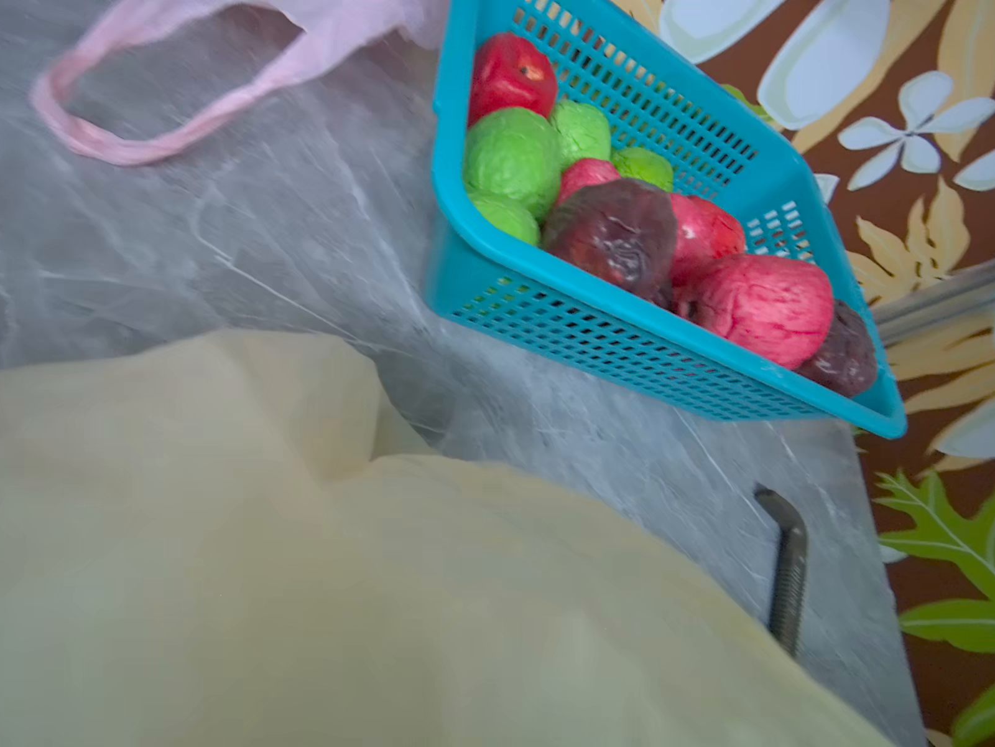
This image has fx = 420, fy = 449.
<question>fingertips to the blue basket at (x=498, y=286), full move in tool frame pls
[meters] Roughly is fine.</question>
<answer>right 0.03 m, up 0.03 m, forward 0.15 m</answer>
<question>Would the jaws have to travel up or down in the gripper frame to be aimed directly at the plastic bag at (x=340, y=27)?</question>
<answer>up</answer>
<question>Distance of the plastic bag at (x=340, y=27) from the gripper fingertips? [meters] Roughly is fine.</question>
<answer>0.25 m</answer>
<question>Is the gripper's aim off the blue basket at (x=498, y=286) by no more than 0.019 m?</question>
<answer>no</answer>
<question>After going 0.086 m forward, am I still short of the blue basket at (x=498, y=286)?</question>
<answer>yes</answer>
